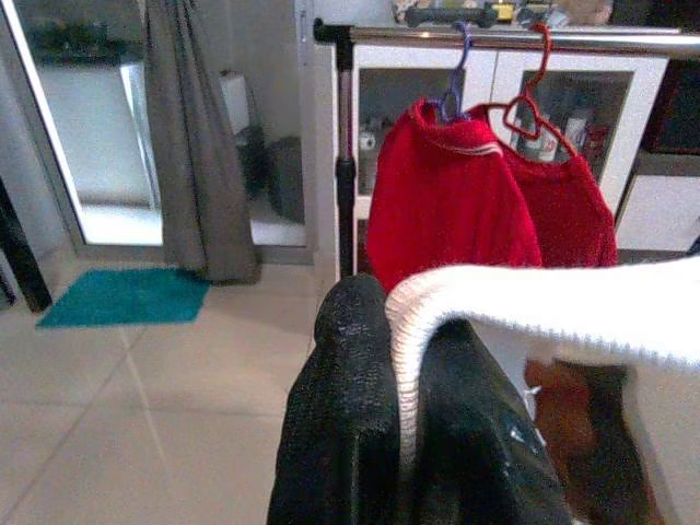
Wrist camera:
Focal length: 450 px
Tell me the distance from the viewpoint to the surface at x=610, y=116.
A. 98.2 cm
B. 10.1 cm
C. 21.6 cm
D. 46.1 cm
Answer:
A
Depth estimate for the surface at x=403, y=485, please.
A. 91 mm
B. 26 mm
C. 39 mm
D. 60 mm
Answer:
D
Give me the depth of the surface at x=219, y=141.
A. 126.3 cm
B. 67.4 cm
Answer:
A
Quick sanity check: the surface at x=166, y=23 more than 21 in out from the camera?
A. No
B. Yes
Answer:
B
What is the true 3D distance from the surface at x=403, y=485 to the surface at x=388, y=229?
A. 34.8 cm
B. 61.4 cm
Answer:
B
